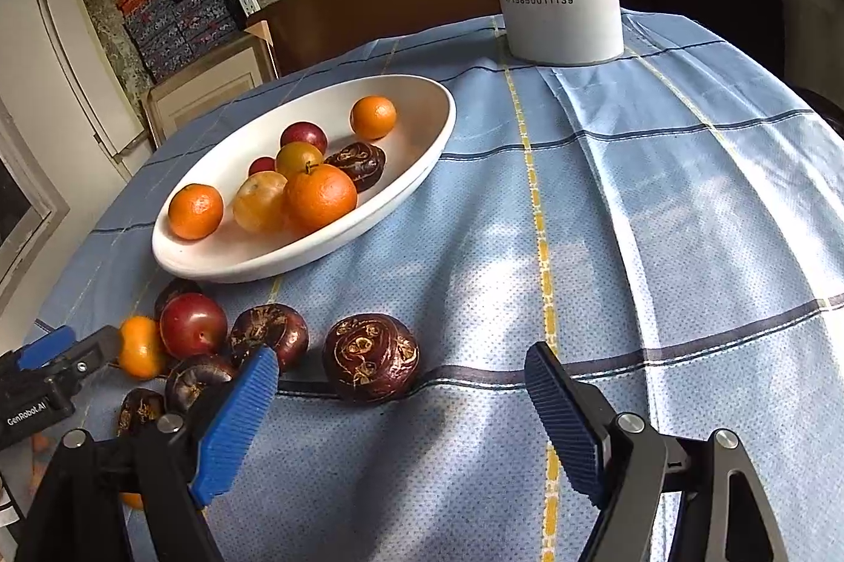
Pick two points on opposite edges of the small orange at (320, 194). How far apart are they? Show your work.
Real size ≈ 3.9 cm
Edges: (289, 212), (348, 178)
Size in the image = √((348 - 289)² + (212 - 178)²) = 68 px
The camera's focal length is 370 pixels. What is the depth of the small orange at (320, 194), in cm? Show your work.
Distance from the camera = focal length · real size / size in the image = 370 · 3.9 / 68 = 21.2 cm
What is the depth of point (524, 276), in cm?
17.1
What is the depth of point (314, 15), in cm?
101.4
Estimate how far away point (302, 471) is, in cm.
13.3
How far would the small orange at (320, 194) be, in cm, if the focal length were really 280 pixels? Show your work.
Distance from the camera = focal length · real size / size in the image = 280 · 3.9 / 68 = 16.1 cm
